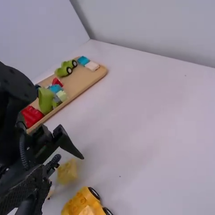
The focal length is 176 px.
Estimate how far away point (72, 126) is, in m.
0.465
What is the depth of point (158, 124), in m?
0.372
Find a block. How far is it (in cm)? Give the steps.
Position in the image: (67, 172)
Endpoints: (67, 161), (67, 184)
Size in pixels = 184 - 161 = 23 px
Actual size ≈ 4.5 cm
Distance = focal length · actual size / size in pixels = 176 · 4.5 / 23 = 34.4 cm
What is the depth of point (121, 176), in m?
0.319
